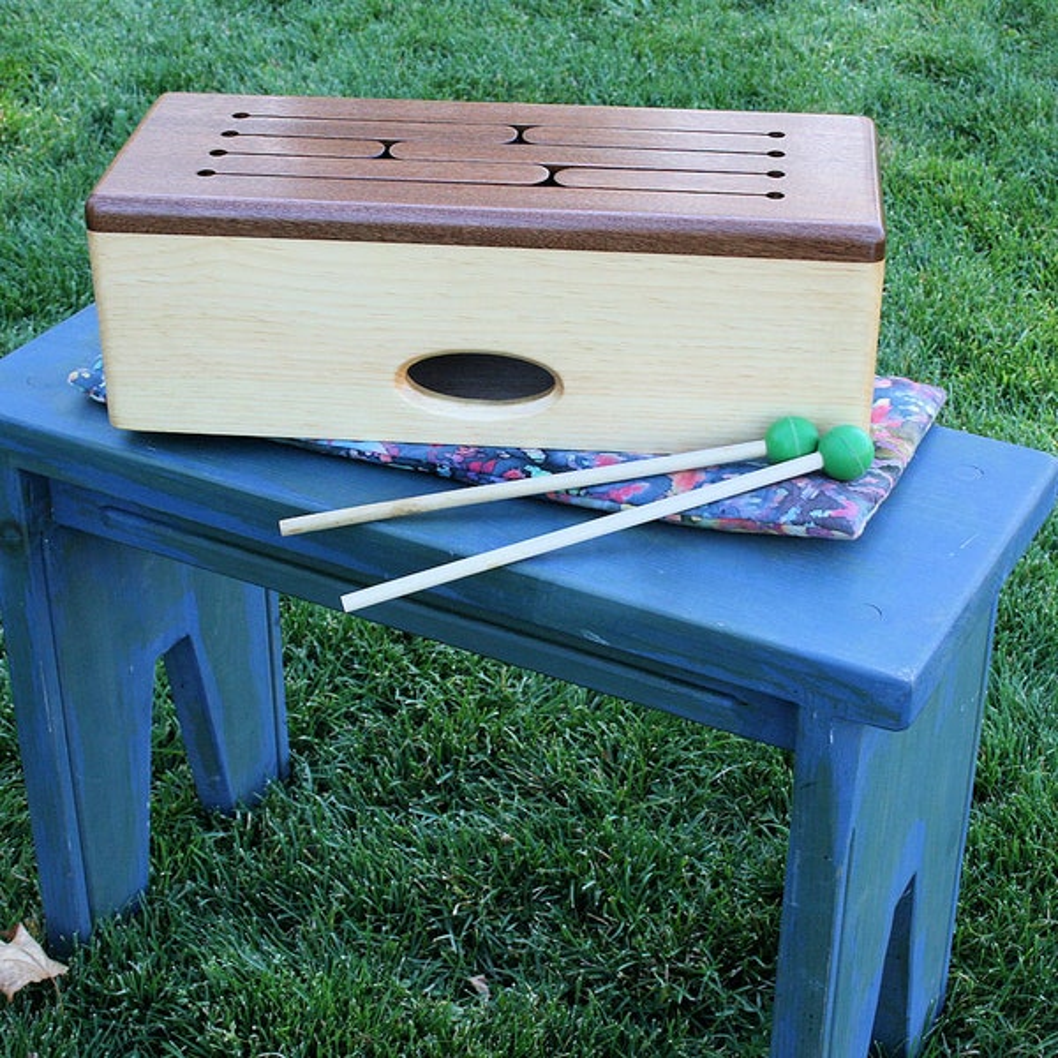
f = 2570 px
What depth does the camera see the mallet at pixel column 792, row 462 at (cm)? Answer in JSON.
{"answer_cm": 126.2}
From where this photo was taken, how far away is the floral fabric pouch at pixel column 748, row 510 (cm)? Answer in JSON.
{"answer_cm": 126.9}
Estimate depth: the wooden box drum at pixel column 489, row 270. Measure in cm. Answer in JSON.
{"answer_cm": 125.6}
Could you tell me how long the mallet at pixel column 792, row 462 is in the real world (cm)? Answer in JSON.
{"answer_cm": 27.0}
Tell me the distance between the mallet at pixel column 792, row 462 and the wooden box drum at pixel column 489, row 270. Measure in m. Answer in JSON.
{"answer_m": 0.176}
